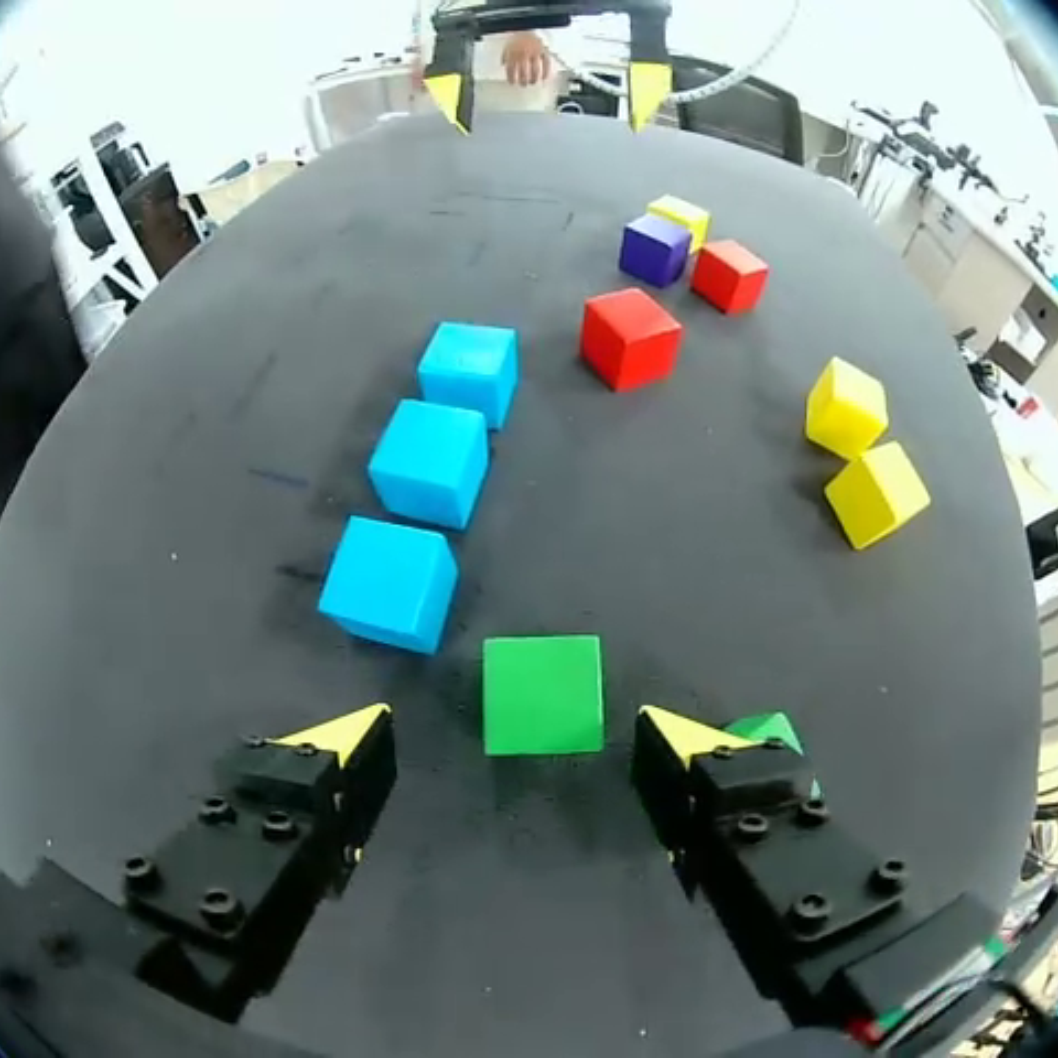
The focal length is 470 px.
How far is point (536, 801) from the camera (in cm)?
12.4
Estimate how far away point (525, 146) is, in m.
0.350
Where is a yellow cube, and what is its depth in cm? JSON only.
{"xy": [876, 494], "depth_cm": 13.7}
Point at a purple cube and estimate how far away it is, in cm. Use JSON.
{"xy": [655, 243], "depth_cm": 20.4}
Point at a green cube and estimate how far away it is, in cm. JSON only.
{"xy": [543, 688], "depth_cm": 11.3}
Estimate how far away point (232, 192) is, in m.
0.769
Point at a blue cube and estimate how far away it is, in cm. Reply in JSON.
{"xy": [430, 457], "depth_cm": 14.2}
